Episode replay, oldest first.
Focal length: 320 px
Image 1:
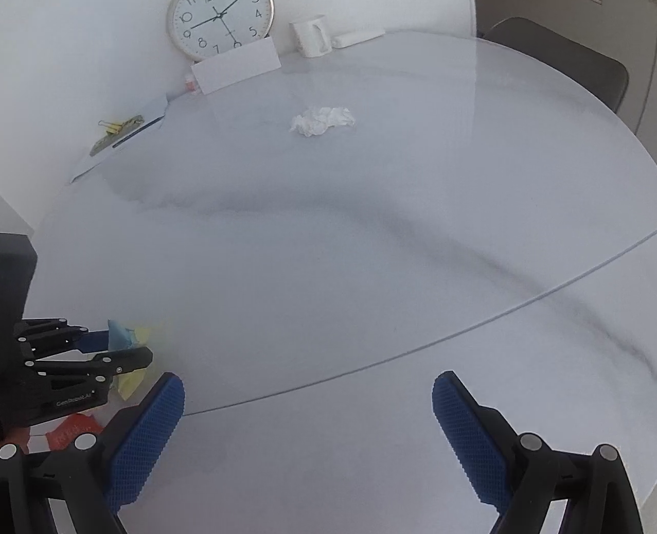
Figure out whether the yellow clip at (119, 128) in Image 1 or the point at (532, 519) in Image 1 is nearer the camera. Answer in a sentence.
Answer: The point at (532, 519) in Image 1 is nearer.
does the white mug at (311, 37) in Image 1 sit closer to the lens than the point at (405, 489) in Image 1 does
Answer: no
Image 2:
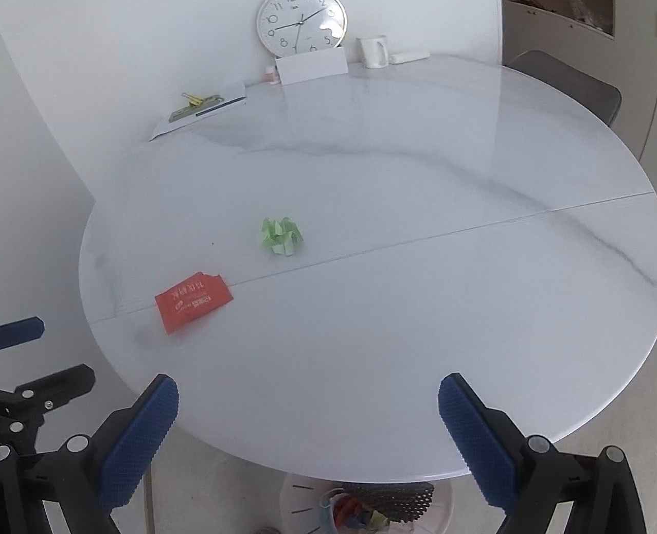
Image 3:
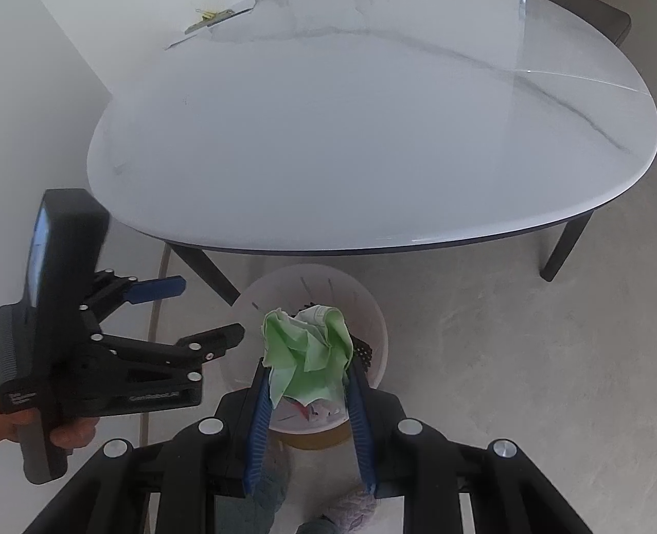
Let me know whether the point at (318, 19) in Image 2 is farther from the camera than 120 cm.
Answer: no
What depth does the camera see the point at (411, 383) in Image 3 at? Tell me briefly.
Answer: 86.7 cm.
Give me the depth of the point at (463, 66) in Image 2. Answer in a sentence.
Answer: The depth is 78.5 cm.
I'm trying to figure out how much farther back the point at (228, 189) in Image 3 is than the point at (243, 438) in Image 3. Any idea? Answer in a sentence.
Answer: It's 24.4 cm deeper.
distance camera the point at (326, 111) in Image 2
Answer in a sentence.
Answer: It's about 62.4 cm away.
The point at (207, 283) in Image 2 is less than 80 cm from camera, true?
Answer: yes
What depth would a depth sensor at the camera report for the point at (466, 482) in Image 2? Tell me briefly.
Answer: 73.8 cm.
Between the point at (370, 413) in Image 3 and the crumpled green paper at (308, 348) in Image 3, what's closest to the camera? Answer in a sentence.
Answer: The point at (370, 413) in Image 3 is nearer the lens.
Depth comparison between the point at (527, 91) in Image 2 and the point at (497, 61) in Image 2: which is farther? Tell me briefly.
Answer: The point at (497, 61) in Image 2, I'd say.
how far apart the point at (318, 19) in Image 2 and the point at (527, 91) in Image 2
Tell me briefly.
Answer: About 61.1 cm, straight-line.
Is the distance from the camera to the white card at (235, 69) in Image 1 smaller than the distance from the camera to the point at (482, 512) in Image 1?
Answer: no
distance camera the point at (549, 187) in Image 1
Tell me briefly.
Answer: About 30.1 cm.
